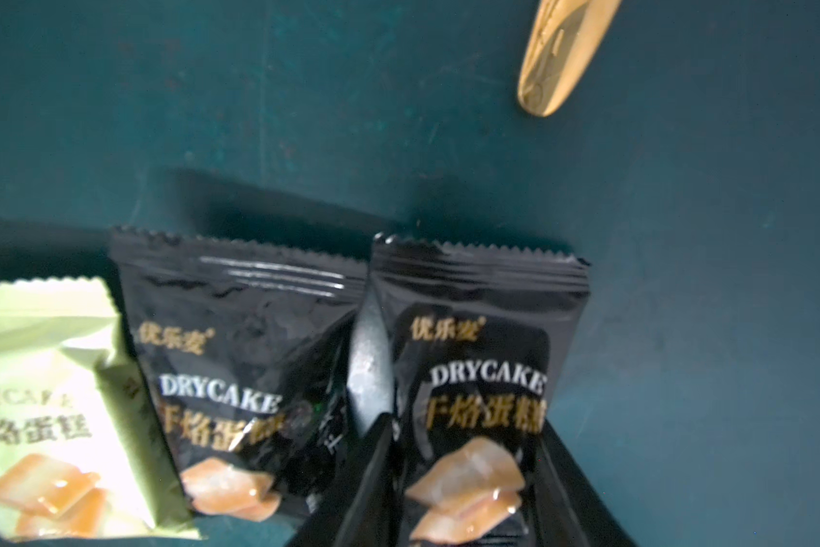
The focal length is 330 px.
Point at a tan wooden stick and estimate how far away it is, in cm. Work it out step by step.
Location: (566, 41)
Opposite edges: (535, 17), (598, 47)
Span in pixels = sqrt((598 - 535)^2 + (47 - 17)^2) = 70 px
Real span ≈ 1.6 cm
Distance = focal length * real span / span in pixels = 330 * 1.6 / 70 = 7.5 cm
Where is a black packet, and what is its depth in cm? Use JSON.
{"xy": [240, 368], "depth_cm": 7.1}
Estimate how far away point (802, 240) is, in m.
0.096
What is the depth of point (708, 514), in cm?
12.9
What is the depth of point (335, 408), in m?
0.088
